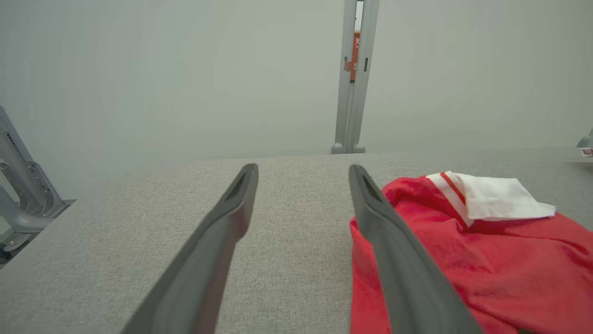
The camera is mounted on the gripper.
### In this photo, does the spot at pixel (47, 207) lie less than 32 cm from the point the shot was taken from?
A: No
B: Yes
A

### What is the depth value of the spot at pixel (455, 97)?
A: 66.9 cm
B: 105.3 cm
A

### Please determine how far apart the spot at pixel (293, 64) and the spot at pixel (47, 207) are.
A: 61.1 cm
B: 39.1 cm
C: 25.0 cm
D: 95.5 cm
D

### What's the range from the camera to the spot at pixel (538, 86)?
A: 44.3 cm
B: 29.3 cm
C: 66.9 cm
C

